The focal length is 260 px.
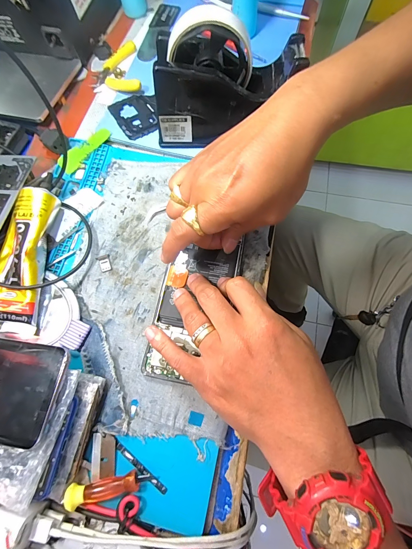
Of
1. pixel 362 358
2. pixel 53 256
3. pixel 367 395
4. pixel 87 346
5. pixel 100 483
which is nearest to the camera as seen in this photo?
pixel 100 483

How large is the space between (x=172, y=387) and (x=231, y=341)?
8.7 centimetres

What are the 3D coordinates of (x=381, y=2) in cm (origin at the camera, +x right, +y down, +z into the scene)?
(46.7, -72.3, 70.2)

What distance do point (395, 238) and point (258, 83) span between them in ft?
1.290

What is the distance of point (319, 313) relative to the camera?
1.046 metres

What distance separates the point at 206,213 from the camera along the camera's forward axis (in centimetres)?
19.5

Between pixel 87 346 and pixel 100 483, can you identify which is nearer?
pixel 100 483

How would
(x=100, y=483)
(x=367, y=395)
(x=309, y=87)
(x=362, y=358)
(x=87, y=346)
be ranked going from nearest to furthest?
(x=309, y=87) → (x=100, y=483) → (x=87, y=346) → (x=367, y=395) → (x=362, y=358)

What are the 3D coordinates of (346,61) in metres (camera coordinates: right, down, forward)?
(0.102, -0.153, 0.190)

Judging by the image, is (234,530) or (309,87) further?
(234,530)

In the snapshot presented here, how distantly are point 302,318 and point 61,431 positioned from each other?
0.873 m

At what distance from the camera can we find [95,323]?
10.07 inches

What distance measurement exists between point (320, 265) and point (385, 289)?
0.125 m

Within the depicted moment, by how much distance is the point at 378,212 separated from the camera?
1.247 metres

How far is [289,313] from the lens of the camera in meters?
0.926

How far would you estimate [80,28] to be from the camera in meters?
0.352

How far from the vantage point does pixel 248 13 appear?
348 mm

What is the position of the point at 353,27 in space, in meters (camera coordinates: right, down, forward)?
(0.471, -0.786, 0.841)

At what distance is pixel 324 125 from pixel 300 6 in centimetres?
35.9

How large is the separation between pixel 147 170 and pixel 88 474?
0.999ft

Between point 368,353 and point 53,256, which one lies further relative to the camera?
point 368,353

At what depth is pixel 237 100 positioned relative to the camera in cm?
27.1

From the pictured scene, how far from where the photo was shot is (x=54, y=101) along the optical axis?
1.154ft
